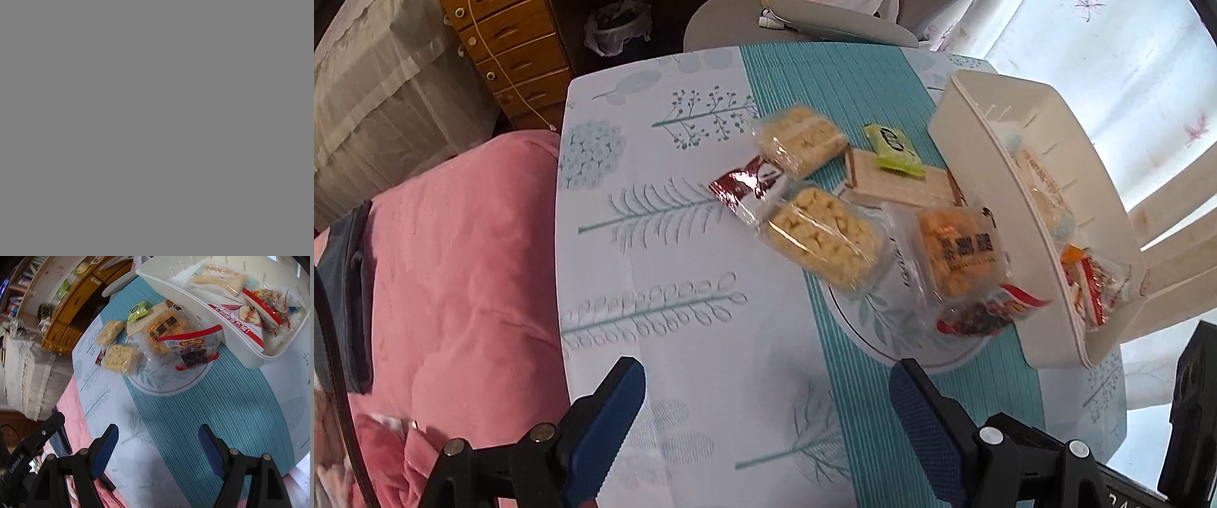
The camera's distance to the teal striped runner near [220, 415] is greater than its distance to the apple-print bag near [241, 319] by 61 mm.
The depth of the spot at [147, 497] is 212 mm.
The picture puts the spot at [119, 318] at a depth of 331 mm.
